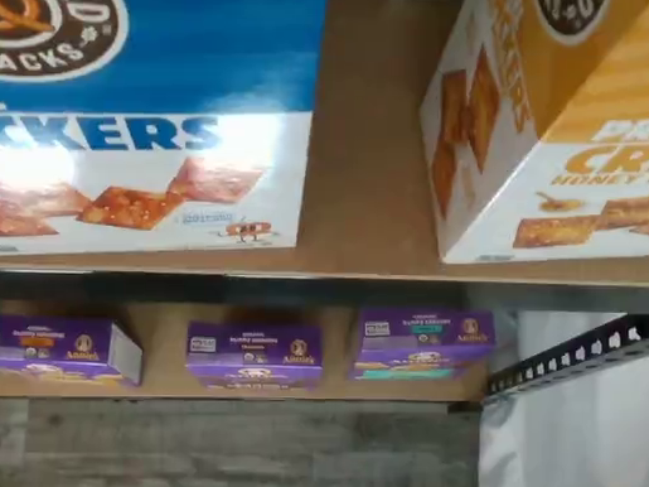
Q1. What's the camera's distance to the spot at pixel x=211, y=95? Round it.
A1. 19 centimeters.

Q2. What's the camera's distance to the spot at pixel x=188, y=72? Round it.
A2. 18 centimeters.

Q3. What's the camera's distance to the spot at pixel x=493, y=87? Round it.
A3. 24 centimeters.

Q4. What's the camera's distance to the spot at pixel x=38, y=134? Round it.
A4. 21 centimeters.

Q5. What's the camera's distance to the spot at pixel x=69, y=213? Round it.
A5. 27 centimeters.

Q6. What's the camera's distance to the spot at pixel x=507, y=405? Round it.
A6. 96 centimeters.

